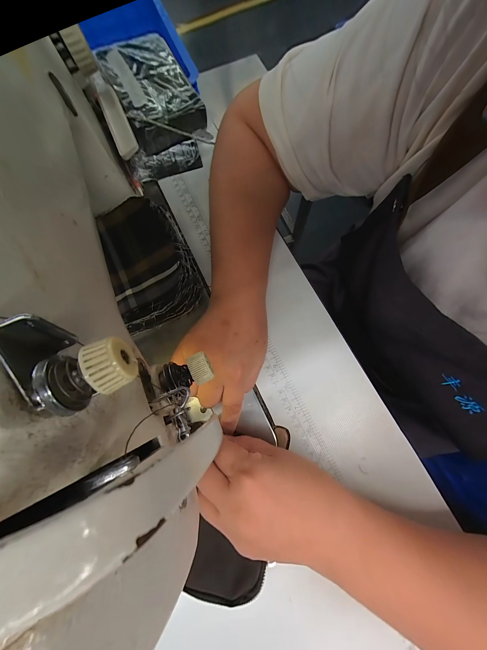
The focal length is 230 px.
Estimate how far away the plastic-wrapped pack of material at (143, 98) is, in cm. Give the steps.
Endpoints: (127, 41), (180, 143)
Actual size ~ 15.6 cm
Size in the image = sqrt((180 - 127)**2 + (143 - 41)**2) = 115 px
Distance from the camera = focal length * actual size / size in the image = 230 * 15.6 / 115 = 31.2 cm
